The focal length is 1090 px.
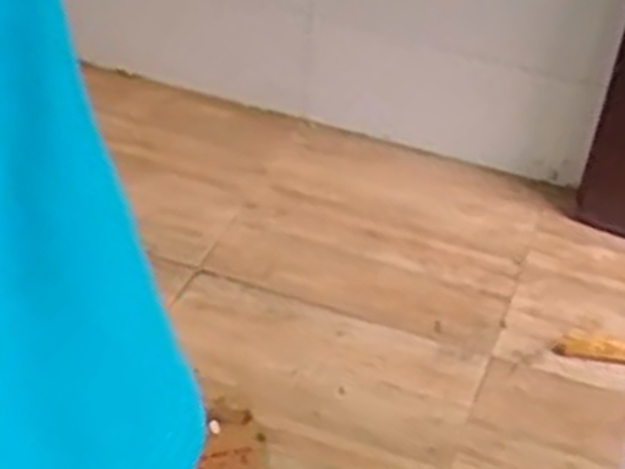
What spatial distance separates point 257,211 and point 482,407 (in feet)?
2.183

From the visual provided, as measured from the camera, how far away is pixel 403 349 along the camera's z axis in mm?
1964

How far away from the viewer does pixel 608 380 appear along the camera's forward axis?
188.8 centimetres

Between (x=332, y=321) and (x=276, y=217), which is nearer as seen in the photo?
(x=332, y=321)

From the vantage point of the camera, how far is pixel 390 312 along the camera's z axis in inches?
80.27

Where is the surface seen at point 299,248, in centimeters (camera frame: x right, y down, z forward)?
(-2.6, 2.9, 216.1)

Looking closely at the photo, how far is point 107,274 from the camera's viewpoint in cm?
30.6

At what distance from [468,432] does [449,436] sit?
0.107 feet

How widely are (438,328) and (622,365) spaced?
33.3cm

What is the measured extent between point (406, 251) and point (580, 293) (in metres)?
0.352

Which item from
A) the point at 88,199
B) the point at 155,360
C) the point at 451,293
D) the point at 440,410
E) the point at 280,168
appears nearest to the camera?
the point at 88,199

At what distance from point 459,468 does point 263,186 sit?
2.681ft

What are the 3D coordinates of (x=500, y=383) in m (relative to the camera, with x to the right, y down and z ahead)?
(0.333, 0.264, 1.917)

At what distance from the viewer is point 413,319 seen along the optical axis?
2030mm

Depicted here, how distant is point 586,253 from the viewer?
2189 millimetres

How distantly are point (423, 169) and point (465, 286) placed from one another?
1.195 feet

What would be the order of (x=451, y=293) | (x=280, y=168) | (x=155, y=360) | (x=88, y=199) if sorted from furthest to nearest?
(x=280, y=168) → (x=451, y=293) → (x=155, y=360) → (x=88, y=199)

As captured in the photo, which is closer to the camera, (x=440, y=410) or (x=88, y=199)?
(x=88, y=199)

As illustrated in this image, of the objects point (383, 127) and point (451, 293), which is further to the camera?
point (383, 127)

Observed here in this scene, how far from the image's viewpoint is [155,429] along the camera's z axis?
33.8cm

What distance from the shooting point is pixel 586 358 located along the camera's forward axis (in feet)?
6.342

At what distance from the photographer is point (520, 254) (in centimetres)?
222.4

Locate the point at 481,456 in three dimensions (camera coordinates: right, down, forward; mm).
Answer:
(279, 366, 1772)
